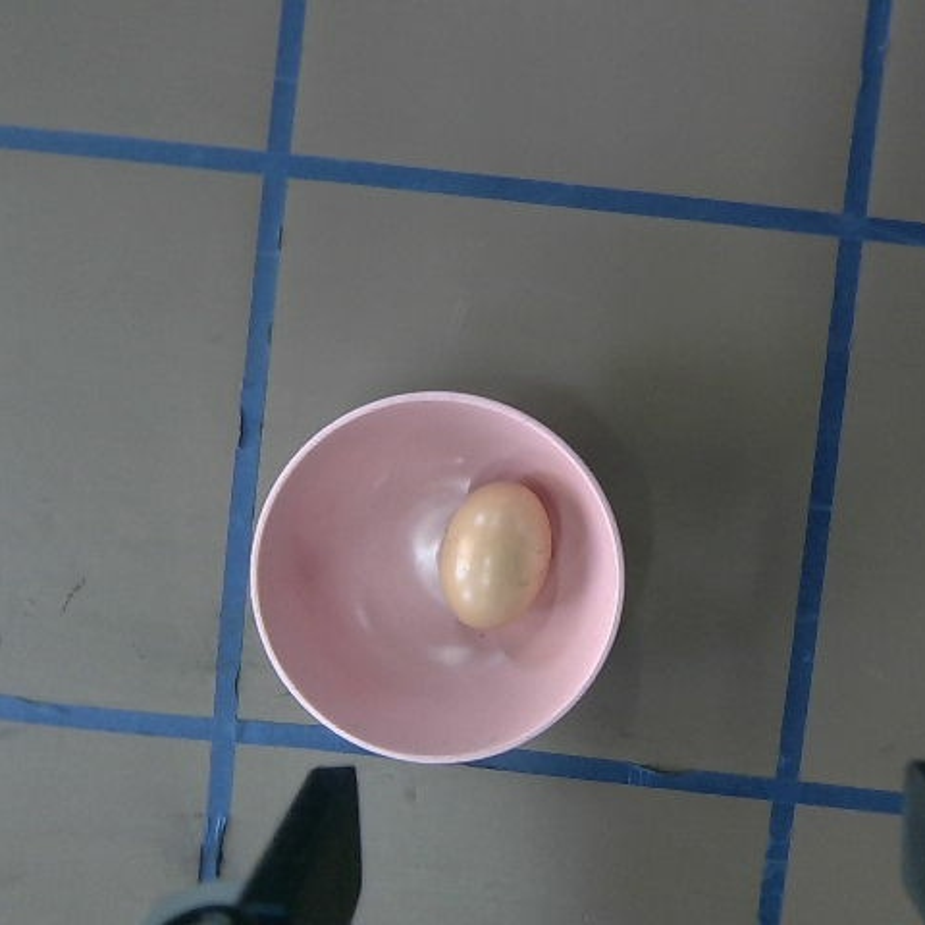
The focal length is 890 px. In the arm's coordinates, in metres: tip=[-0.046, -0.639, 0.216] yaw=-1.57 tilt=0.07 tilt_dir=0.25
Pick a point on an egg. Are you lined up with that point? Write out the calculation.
Egg: at (498, 538)
Spot straight below the gripper: (599, 607)
Gap right in the picture ~ -0.038 m
Gap up in the picture ~ 0.025 m
Picture right, in the arm's axes = (cos(yaw), sin(yaw)) = (cos(-1.57), sin(-1.57)) = (0.001, -1.000)
Picture up, in the arm's axes = (-sin(yaw), cos(yaw)) = (1.000, 0.001)
Move = gap right * picture right + gap up * picture up = -0.038 * (0.001, -1.000) + 0.025 * (1.000, 0.001) = (0.025, 0.038) m
Target = tip + move = (-0.046, -0.639) + (0.025, 0.038) = (-0.021, -0.601) m
Distance to move = sqrt(0.025**2 + 0.038**2) = 0.045 m
Lined up (within 0.02 m)? 0.045 >= 0.02, so no
